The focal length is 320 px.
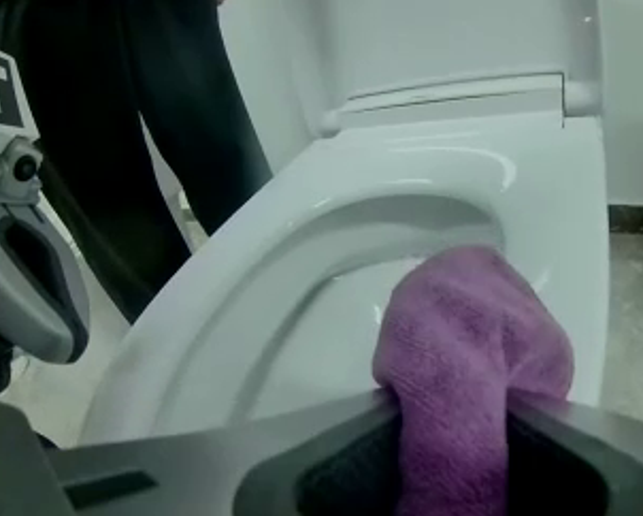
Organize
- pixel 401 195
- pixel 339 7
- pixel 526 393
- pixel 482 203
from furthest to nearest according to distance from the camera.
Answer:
pixel 339 7
pixel 401 195
pixel 482 203
pixel 526 393

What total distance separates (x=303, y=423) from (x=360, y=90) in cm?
45.6

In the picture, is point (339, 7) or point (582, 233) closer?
point (582, 233)

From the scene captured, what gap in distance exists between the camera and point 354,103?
1.439 ft

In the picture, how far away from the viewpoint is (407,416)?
0.285 feet

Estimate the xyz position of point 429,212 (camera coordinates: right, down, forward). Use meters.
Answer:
(0.109, -0.048, 0.321)

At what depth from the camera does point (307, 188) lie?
37.2cm

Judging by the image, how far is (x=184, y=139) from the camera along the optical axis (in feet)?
2.160

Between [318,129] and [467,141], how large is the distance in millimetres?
240

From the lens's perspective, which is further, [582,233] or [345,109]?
[345,109]

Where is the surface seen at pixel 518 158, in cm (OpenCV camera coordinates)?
(17.1, -9.1, 24.3)

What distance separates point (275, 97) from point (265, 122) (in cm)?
12.2

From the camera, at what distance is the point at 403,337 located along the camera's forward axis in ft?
0.329

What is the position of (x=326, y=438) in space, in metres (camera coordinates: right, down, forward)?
(-0.001, 0.044, 0.077)

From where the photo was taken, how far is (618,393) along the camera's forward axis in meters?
0.403

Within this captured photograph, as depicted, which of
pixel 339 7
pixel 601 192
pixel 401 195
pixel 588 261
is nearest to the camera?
pixel 588 261

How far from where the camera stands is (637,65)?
1.192 ft

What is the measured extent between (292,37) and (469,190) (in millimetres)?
325

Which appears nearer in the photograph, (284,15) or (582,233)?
(582,233)

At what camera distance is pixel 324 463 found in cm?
6.8

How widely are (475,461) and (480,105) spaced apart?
0.358m

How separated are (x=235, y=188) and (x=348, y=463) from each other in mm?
733

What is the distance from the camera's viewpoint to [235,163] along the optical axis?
720 mm
